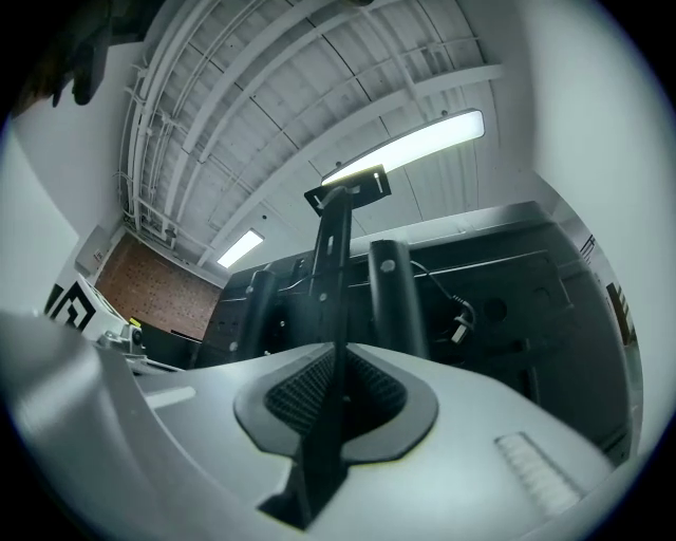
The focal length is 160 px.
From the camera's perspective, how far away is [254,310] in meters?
0.213

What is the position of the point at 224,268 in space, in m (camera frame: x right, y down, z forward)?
(-2.473, 0.032, 2.933)

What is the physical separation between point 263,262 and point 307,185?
178.7cm

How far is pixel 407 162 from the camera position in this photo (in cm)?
89.1

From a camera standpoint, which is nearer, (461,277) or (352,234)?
(461,277)

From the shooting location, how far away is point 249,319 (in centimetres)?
20.5

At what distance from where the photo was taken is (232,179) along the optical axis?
1391mm

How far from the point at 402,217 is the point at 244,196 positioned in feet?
6.126

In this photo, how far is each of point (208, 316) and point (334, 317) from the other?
3.743 metres

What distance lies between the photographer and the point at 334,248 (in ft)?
0.817

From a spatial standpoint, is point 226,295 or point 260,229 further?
point 260,229

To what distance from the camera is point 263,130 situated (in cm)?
103.0

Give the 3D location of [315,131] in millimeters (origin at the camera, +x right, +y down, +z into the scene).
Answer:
(-214, -1124, 1071)

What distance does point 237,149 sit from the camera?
113.3 centimetres

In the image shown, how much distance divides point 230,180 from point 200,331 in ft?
9.383

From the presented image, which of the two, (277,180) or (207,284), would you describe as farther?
(207,284)

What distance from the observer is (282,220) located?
1.899m

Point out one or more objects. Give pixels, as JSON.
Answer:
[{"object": "thin black cable", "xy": [462, 319]}]
